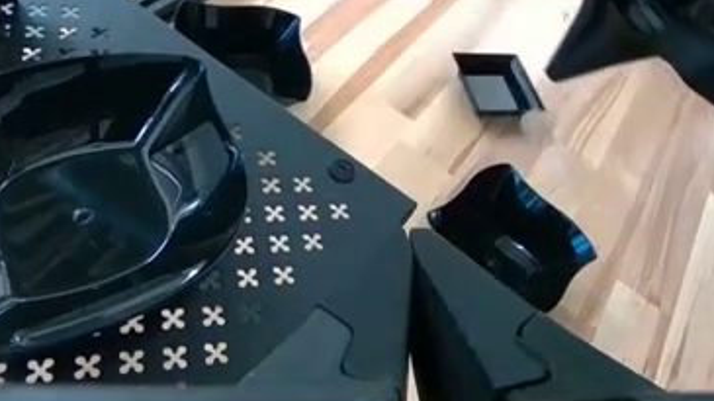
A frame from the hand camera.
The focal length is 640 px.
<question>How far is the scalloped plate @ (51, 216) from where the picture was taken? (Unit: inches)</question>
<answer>Estimated at 6.9 in.</answer>
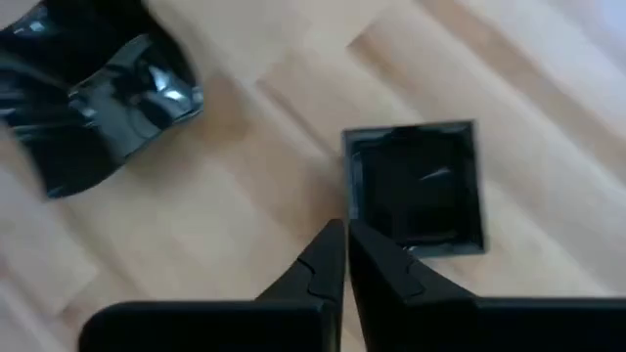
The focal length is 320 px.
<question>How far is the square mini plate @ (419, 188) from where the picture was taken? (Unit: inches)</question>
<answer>Estimated at 6.0 in.</answer>
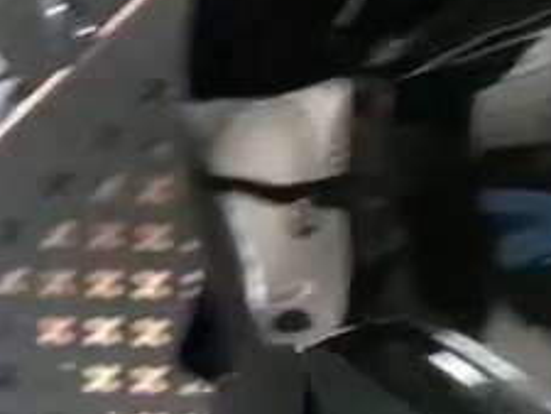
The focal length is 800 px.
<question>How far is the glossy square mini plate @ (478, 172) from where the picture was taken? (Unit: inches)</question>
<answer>Estimated at 6.8 in.</answer>
